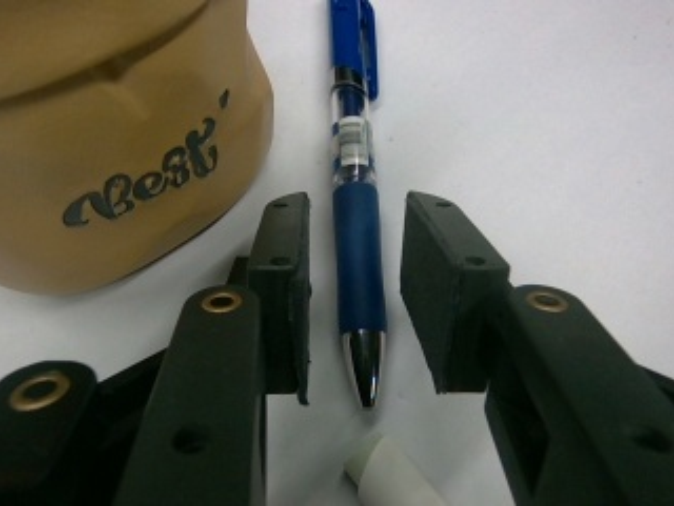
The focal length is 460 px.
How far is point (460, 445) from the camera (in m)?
0.100
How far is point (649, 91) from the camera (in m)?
0.147
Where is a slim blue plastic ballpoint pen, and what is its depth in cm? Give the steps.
Position in the image: (359, 237)
Endpoints: (333, 205), (377, 203)
Apparent size = sqrt((377 - 333)^2 + (205 - 203)^2) = 44 px
Actual size ≈ 1.1 cm
Depth = focal length * actual size / apparent size = 460 * 1.1 / 44 = 11.5 cm
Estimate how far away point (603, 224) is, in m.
0.125
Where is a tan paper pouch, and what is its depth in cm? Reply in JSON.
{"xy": [78, 138], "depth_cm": 7.3}
